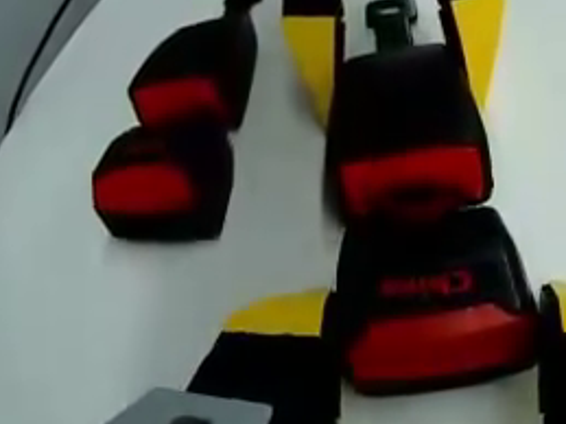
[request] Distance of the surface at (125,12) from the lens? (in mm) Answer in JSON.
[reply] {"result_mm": 341}
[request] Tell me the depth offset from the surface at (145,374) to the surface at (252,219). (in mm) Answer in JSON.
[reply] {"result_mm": 26}
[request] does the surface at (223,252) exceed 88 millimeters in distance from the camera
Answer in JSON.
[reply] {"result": true}
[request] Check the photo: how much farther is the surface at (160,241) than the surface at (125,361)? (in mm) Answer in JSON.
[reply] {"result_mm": 28}
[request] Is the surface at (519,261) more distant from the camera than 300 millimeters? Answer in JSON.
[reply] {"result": false}
